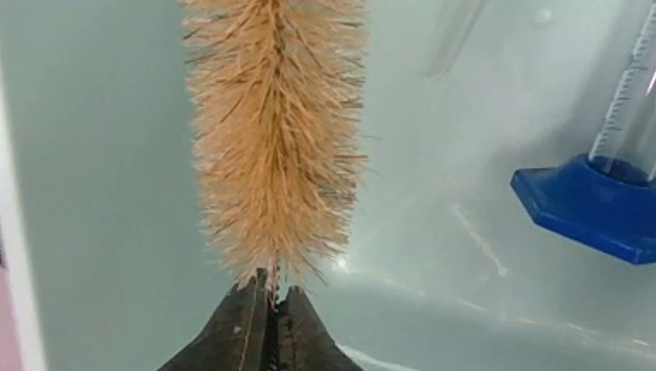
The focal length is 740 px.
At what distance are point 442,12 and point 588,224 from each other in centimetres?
9.2

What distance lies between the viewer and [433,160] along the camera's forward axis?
0.281 m

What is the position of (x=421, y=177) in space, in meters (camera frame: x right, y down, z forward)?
(0.035, -0.003, 0.285)

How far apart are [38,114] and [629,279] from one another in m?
0.203

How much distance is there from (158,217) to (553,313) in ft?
0.496

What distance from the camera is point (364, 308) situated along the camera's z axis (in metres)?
0.308

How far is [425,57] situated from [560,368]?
127 mm

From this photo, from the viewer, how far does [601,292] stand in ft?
0.893

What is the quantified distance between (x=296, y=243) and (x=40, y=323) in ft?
0.393

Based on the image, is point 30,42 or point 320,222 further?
point 30,42

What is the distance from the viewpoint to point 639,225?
217 mm

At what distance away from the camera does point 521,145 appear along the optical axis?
0.874 ft

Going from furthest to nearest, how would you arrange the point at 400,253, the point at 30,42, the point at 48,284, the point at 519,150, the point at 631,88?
the point at 400,253
the point at 519,150
the point at 631,88
the point at 48,284
the point at 30,42

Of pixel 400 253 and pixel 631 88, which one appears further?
pixel 400 253

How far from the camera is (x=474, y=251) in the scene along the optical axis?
0.943ft

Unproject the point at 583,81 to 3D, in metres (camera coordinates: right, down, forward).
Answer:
(0.084, -0.034, 0.250)

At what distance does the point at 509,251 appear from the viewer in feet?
0.924

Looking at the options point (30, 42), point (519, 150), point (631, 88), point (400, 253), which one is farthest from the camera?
point (400, 253)

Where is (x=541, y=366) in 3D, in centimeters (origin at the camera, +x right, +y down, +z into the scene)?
(8.0, 6.9, 28.3)

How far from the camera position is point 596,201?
8.71 inches

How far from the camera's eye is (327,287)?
0.317 metres

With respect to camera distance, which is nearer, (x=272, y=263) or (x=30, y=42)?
(x=272, y=263)

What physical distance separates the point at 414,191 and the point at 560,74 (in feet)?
0.225
